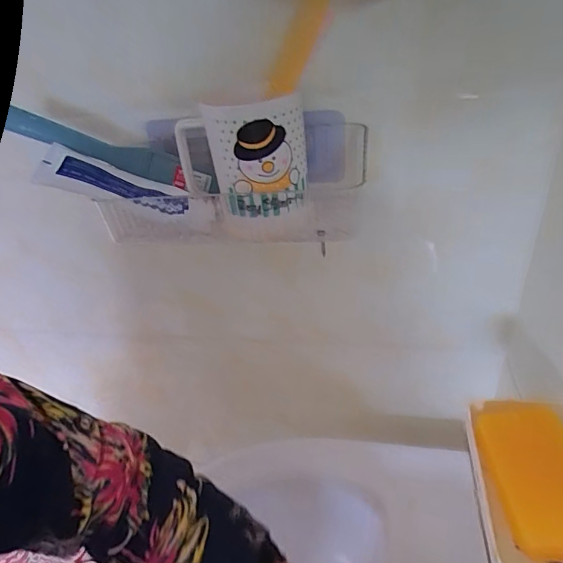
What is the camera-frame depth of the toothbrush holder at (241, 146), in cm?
38.5
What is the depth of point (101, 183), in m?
0.370
